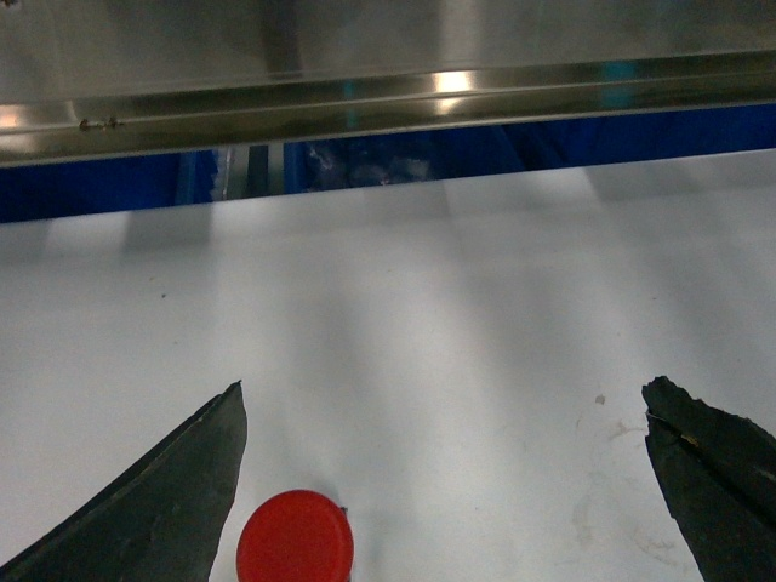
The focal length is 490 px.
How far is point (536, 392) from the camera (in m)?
0.27
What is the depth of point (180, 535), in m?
0.08
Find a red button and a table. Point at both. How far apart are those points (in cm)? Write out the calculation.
Red button: at (295, 536), depth: about 15.5 cm
Table: at (460, 315), depth: about 28.9 cm
Difference in the image plane: about 9.6 cm
Depth difference = 28.9 - 15.5 = 13.4 cm
Straight-line distance = sqrt(difference in the image plane^2 + depth difference^2) = sqrt(9.6^2 + 13.4^2) = 16.5 cm
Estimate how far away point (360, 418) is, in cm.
25.5
